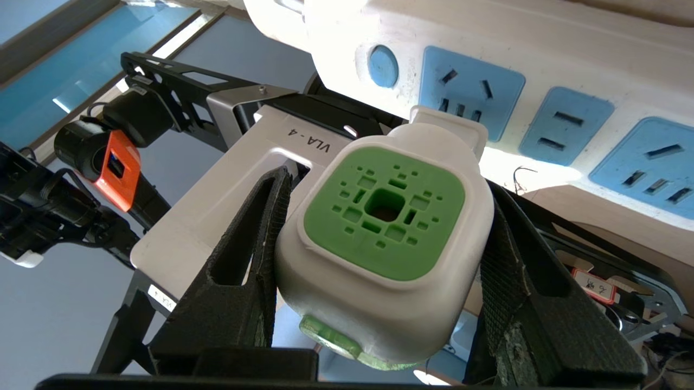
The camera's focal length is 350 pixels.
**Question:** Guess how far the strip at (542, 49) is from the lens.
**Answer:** About 0.109m

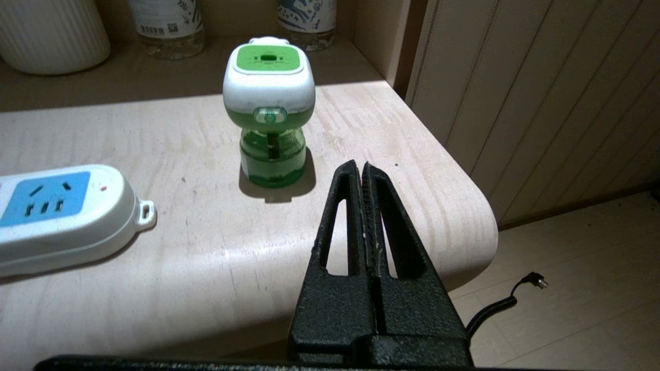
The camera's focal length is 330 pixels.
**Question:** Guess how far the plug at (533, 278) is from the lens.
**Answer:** About 1.069m

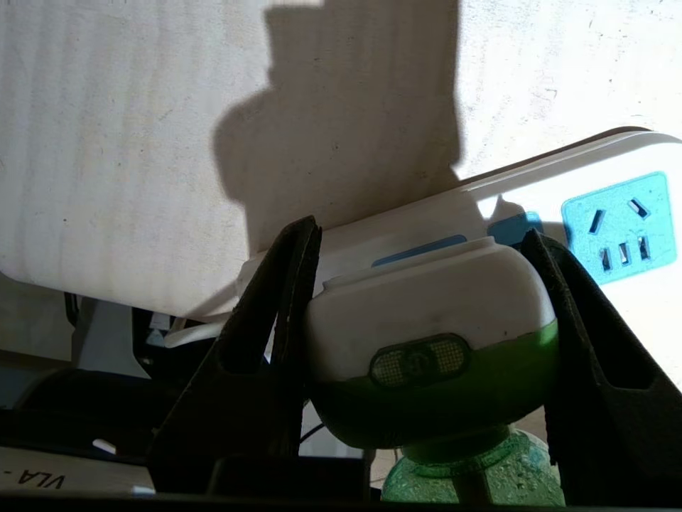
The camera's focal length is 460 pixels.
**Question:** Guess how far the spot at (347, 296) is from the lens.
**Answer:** About 0.086m

